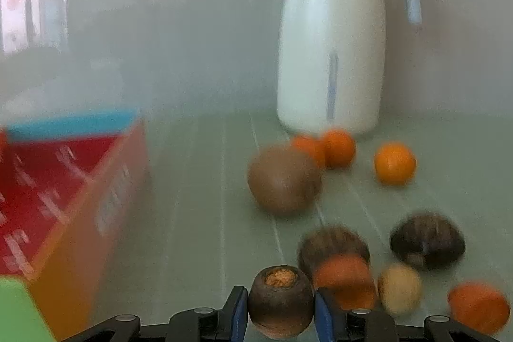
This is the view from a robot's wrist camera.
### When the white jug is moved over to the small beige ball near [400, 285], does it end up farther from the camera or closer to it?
Closer.

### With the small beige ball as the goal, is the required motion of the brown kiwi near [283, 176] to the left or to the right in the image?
Right.

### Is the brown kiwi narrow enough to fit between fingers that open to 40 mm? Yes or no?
No.

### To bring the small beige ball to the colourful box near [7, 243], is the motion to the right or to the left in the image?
Left.

